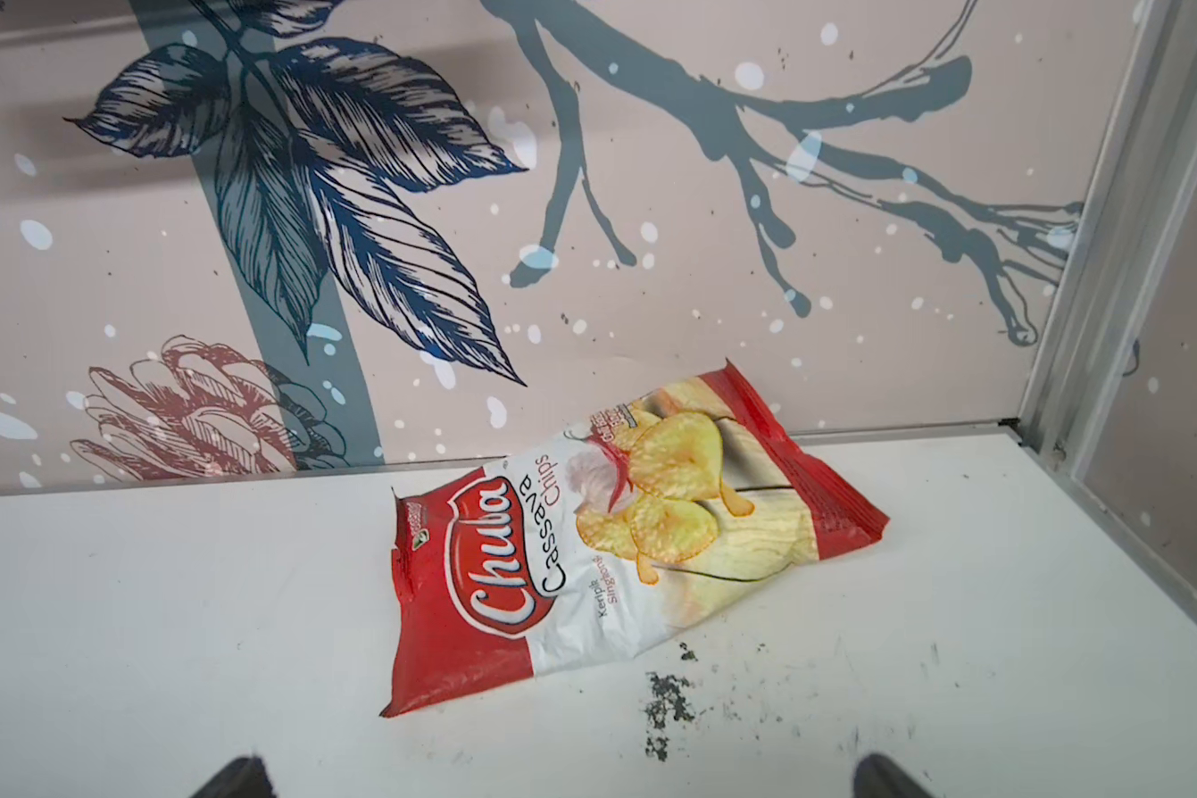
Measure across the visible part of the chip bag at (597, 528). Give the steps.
Actual size ≈ 14.3 cm
Opposite edges: (557, 436), (649, 647)
Size in pixels = √((649 - 557)² + (647 - 436)²) = 230 px
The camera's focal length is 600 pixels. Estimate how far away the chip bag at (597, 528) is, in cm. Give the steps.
Depth = focal length × actual size / size in pixels = 600 × 14.3 / 230 = 37.3 cm
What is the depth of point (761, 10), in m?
0.384
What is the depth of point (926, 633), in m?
0.331
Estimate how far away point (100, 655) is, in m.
0.384
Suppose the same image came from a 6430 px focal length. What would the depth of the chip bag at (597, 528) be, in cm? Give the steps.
Depth = focal length × actual size / size in pixels = 6430 × 14.3 / 230 = 399.8 cm
